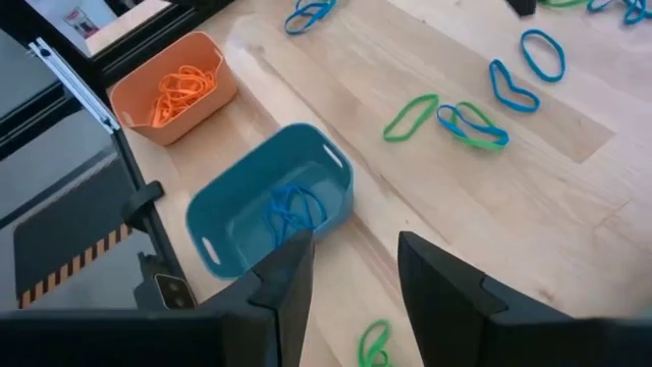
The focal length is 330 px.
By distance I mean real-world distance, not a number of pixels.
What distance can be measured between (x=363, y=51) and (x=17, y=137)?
0.565 metres

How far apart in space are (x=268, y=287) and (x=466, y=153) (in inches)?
12.37

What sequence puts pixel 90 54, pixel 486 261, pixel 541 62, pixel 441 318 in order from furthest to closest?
pixel 90 54
pixel 541 62
pixel 486 261
pixel 441 318

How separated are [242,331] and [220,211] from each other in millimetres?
321

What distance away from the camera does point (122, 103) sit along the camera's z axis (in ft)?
1.443

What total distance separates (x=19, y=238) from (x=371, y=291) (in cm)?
209.0

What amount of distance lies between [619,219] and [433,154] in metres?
0.163

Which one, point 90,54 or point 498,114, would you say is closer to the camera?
point 498,114

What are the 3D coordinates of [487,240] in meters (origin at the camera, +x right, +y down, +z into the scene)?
(0.143, 0.049, 0.292)

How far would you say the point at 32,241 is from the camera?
161.1 cm

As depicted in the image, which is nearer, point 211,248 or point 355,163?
point 211,248

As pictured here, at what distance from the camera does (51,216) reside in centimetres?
165.5

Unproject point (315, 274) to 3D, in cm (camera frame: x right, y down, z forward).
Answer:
(-1.1, 8.6, 31.8)

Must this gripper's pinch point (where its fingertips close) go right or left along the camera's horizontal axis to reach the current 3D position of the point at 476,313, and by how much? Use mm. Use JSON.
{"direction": "right", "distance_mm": 17}

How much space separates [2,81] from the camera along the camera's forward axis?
6.658ft

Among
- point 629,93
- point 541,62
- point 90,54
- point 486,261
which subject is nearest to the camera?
point 486,261

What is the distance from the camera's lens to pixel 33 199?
1749mm

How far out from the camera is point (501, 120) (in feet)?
1.117

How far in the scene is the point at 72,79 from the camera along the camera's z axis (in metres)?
0.472

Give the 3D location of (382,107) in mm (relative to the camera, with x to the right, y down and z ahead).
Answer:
(66, -92, 388)

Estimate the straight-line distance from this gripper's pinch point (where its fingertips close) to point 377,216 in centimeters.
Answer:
22.3

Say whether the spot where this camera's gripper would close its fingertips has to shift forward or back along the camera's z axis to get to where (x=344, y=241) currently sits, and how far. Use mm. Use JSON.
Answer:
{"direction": "forward", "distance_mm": 216}

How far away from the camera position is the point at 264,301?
0.197ft

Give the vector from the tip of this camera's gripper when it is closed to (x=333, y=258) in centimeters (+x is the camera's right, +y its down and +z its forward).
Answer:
(-0.4, 5.2, 21.1)

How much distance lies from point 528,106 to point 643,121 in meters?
0.095

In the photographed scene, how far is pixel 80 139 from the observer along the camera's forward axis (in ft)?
6.166

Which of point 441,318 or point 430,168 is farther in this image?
point 430,168
